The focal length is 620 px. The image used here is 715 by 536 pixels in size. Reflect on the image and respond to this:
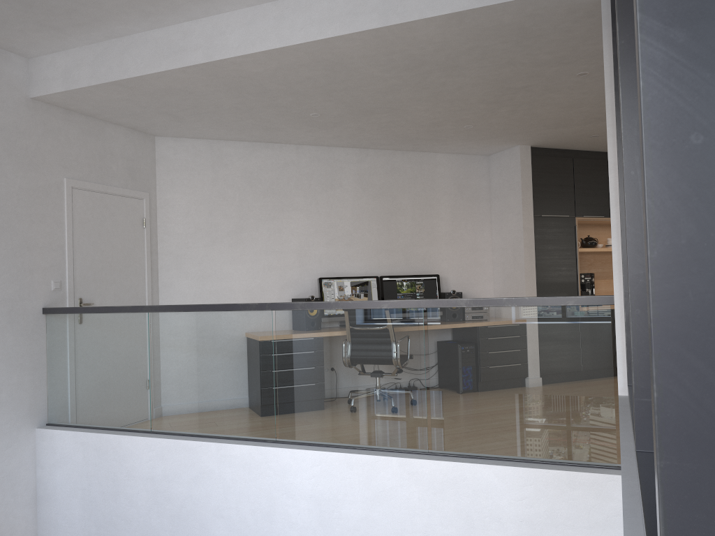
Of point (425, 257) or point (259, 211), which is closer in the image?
point (259, 211)

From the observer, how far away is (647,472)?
169cm

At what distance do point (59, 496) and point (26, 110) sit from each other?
2.89 m

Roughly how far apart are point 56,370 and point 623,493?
4.26m

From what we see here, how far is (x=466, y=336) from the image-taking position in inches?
138

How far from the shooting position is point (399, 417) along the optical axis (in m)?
3.66

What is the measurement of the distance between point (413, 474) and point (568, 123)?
4.01m

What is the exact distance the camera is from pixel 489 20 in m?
3.58

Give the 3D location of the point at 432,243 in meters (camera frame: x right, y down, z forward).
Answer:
(0.86, -0.29, 7.13)

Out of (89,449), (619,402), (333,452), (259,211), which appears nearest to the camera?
(619,402)

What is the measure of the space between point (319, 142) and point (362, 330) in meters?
3.22

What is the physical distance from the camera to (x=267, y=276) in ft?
20.9

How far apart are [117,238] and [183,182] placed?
3.06 ft

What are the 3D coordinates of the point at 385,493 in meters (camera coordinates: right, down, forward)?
(0.16, 1.30, 3.58)

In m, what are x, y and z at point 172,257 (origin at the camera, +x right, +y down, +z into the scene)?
(-1.80, -0.11, 6.02)

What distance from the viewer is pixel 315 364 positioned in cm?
387

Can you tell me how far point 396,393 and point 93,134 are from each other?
3520 millimetres

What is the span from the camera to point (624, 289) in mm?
3051

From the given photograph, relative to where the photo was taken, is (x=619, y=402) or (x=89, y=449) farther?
(x=89, y=449)

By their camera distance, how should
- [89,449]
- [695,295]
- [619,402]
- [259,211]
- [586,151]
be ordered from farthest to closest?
[586,151], [259,211], [89,449], [619,402], [695,295]

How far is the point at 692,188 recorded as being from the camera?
0.76 metres

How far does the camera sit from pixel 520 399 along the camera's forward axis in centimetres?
339
